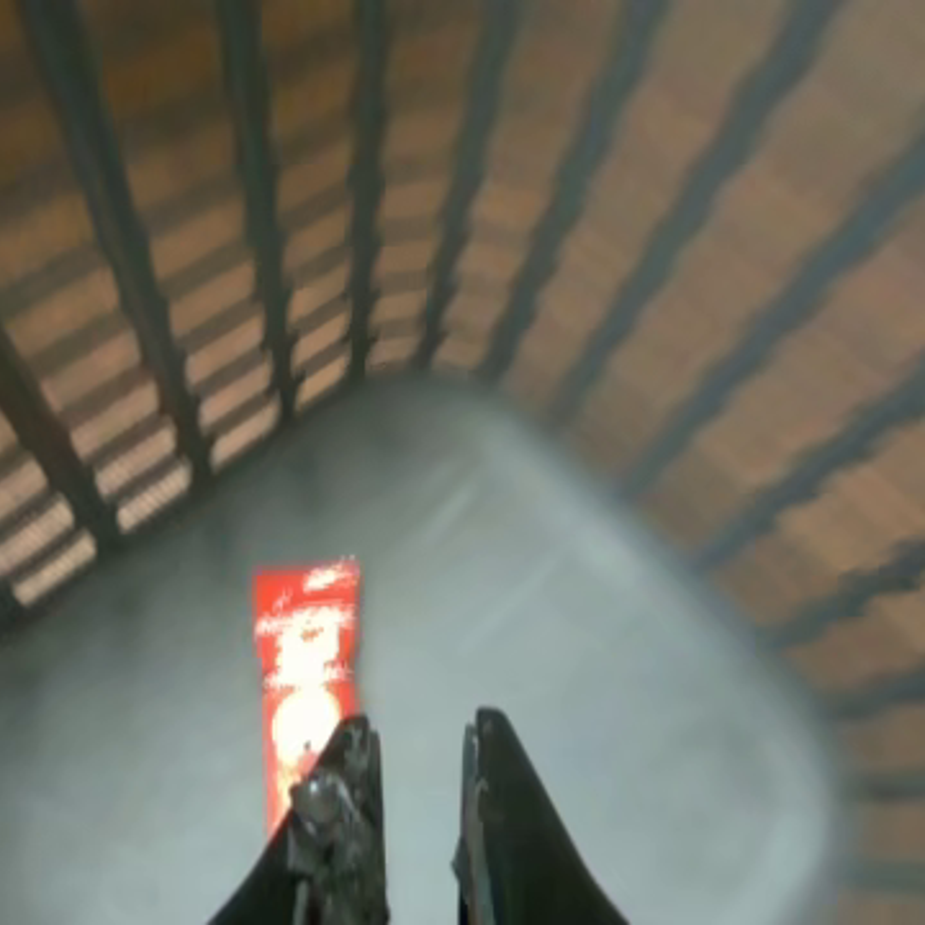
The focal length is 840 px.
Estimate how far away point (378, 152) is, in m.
0.223
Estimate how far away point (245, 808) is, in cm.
25.0
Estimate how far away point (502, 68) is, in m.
0.210
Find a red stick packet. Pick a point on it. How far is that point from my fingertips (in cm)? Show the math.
Where the fingertips would meet: pixel (421, 760), depth ≈ 9.5 cm
Red stick packet: pixel (304, 594), depth ≈ 27.4 cm
Forward = object depth - fingertip depth = 27.4 - 9.5 = 17.9 cm
Right of the fingertips ≈ -4.0 cm
Down from the fingertips ≈ 0.9 cm
Total distance = sqrt(forward^2 + right^2 + down^2) = sqrt(17.9^2 + (-4.0)^2 + 0.9^2) = 18.4 cm
